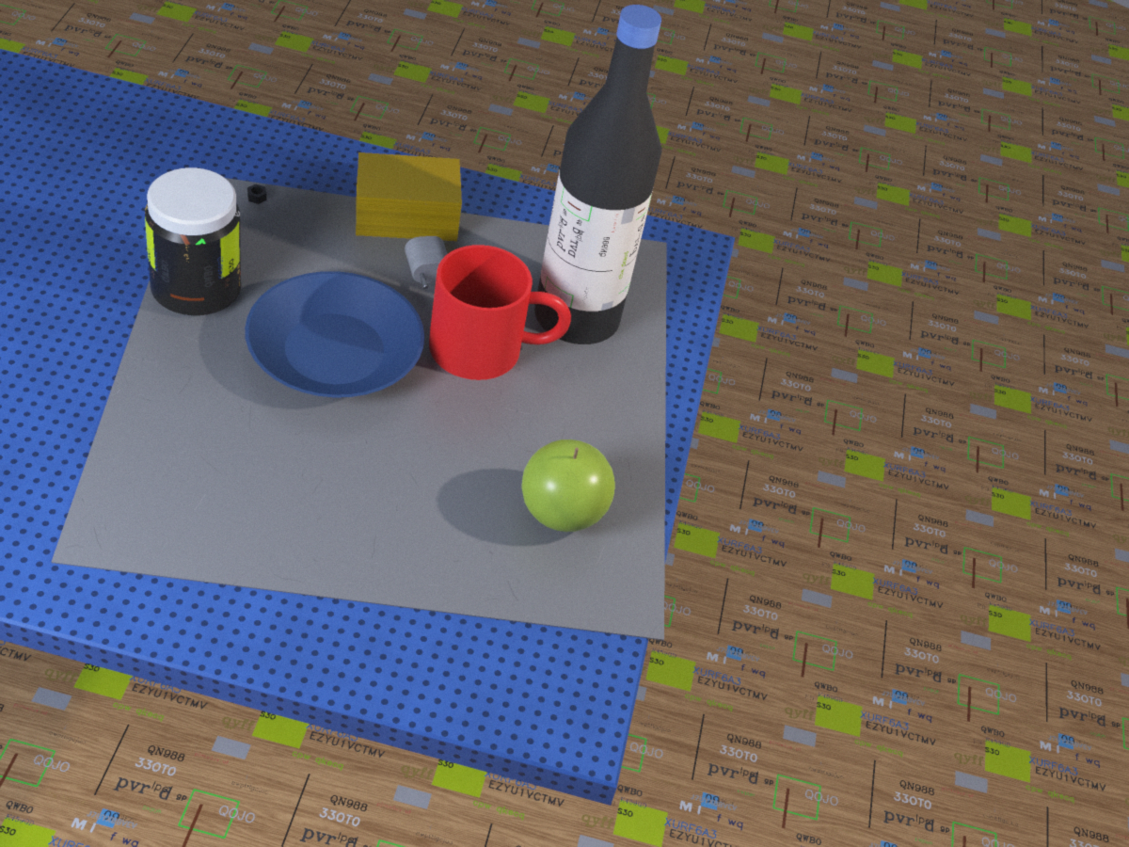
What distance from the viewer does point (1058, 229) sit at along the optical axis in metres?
2.726

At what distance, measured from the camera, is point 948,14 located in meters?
3.164

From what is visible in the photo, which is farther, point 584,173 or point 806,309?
point 806,309

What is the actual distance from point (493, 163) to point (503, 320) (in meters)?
1.461

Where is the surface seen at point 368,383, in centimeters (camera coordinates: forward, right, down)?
(121.2, -15.7, -3.2)

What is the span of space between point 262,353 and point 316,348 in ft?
0.163

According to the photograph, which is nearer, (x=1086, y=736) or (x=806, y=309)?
(x=1086, y=736)

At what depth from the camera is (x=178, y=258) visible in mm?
1194

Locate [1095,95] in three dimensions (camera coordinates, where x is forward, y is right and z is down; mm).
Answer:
(3039, 1068, -659)

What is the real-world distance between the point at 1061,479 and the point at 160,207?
158.0 centimetres

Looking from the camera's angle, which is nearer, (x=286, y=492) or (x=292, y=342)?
(x=286, y=492)

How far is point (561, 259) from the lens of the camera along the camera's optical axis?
4.051 feet

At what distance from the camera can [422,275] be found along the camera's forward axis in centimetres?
130.0

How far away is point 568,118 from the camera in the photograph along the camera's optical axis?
2.731m

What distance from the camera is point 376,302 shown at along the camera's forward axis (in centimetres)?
127.0

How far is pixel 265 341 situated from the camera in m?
1.223

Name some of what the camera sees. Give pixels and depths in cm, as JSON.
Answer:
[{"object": "bottle", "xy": [604, 190], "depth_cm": 116.8}, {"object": "mug", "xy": [485, 330], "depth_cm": 120.5}]

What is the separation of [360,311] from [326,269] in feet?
0.213
